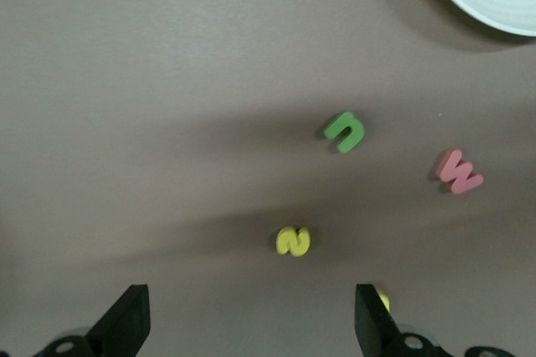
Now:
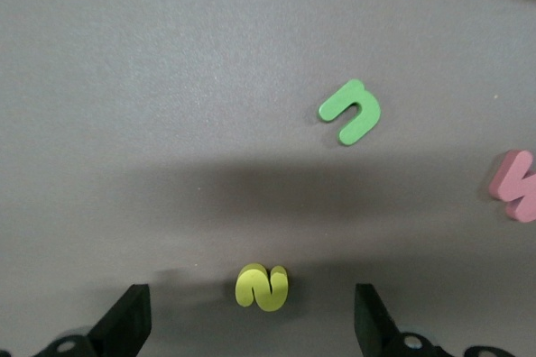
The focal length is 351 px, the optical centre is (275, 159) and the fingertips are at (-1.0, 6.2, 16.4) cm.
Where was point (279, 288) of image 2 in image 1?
[304, 241]
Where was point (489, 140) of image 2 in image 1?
[435, 142]
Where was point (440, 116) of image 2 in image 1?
[404, 130]
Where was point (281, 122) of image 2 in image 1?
[299, 137]
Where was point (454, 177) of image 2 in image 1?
[412, 167]
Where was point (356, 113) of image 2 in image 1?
[349, 132]
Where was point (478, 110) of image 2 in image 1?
[428, 124]
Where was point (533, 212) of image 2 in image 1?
[462, 187]
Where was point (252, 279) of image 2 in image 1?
[287, 237]
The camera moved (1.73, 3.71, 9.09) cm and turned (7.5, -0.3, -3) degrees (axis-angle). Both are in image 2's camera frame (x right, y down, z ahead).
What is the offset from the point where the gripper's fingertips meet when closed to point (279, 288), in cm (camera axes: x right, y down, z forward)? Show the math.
In image 1: (304, 241)
Lens distortion: small
Corrected for the turn = (304, 241) rotated by (-7.5, 0.3, 3) degrees = (301, 293)
Shift in x = 301 - 279 = 22 px
Pixels from centre = 301 - 275 = 26 px
Depth = (focal length * move right - pixels from centre * move ahead) / shift = (351 * 1.73 - 26 * 9.09) / 22 = (607.23 - 236.34) / 22 = 370.89 / 22 = 16.9 cm
Right of the camera = (x - centre x) * depth / focal length = (279 - 275) * 16.9 / 351 = 0.2 cm
Down from the camera = (y - centre y) * depth / focal length = (288 - 159) * 16.9 / 351 = 6.2 cm
Offset = (right, down, depth) - fingertips = (0.2, 6.2, 16.9) - (-1.0, 6.2, 16.4) = (1.2, 0.0, 0.5) cm
Would closing now pinch that exact spot? yes
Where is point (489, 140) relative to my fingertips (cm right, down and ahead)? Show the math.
In image 1: (435, 142)
Lens distortion: small
Corrected for the turn = (435, 142) rotated by (-7.5, 0.3, 3) degrees = (437, 197)
Shift in y = 197 - 140 = 57 px
Pixels from centre = 197 - 159 = 38 px
Depth = (focal length * move down - pixels from centre * move ahead) / shift = (351 * 3.71 - 38 * 9.09) / 57 = (1302.21 - 345.42) / 57 = 956.79 / 57 = 16.8 cm
Right of the camera ≈ 10.4 cm
Down from the camera ≈ -1.0 cm
Offset = (right, down, depth) - fingertips = (10.4, -1.0, 16.8) - (-1.0, 6.2, 16.4) = (11.4, -7.2, 0.4) cm
Would closing now pinch that exact spot? no
